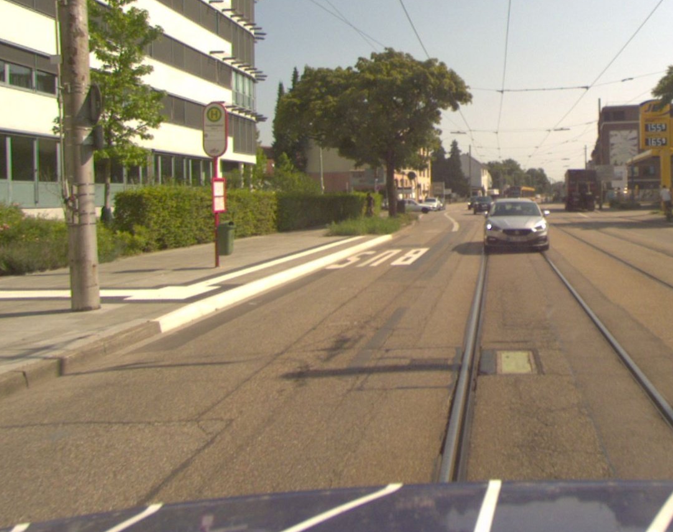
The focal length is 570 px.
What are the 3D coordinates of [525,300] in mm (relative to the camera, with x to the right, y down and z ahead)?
(2952, 568, 8446)

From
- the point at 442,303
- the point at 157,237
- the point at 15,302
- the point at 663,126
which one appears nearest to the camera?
the point at 442,303

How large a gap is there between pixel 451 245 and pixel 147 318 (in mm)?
11286

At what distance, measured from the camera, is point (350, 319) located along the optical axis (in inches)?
328

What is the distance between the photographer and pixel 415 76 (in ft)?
82.7

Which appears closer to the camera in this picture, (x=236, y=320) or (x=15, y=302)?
(x=236, y=320)

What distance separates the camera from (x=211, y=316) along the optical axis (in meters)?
9.40

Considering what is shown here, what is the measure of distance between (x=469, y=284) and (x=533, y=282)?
1205 millimetres

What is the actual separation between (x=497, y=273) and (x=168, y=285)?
630cm

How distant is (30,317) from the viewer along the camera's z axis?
9.70 meters

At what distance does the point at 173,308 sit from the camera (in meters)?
9.55

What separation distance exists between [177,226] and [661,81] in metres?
26.4

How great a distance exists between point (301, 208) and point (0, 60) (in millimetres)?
11876

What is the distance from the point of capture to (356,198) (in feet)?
123

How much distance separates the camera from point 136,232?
1664cm

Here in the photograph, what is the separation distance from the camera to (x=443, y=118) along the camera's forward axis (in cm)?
3323

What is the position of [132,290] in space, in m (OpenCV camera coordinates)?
(-3.36, 0.36, 11.69)

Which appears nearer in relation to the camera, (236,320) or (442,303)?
(442,303)

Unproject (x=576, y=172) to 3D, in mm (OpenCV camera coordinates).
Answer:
(21657, -8186, 46841)

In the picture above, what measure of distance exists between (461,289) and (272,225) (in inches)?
617

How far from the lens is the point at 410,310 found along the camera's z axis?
8505 millimetres

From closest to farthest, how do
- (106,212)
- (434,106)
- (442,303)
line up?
(442,303) → (106,212) → (434,106)

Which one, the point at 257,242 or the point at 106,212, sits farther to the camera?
the point at 106,212
